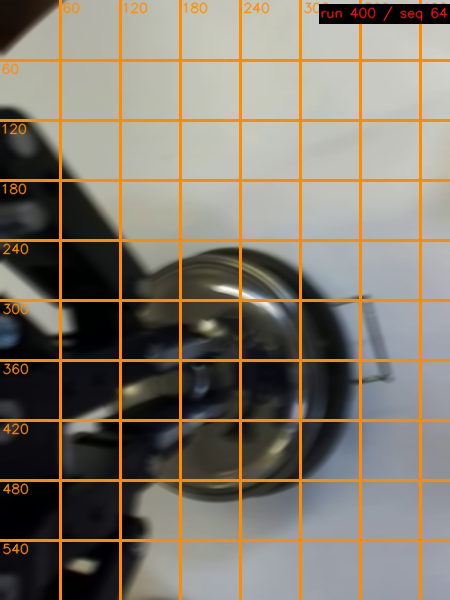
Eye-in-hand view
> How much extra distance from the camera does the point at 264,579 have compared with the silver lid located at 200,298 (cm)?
3.2
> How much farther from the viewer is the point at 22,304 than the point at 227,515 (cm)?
6.9
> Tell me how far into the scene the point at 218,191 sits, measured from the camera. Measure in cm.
23.4
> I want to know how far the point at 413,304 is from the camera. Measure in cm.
19.0
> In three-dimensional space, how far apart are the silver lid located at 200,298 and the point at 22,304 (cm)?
16.2
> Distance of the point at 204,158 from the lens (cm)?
24.0
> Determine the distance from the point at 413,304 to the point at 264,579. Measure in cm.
14.2
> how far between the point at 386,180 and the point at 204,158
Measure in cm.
9.4
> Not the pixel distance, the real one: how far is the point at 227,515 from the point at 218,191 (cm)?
16.0
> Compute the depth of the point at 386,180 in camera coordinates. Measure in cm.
19.7
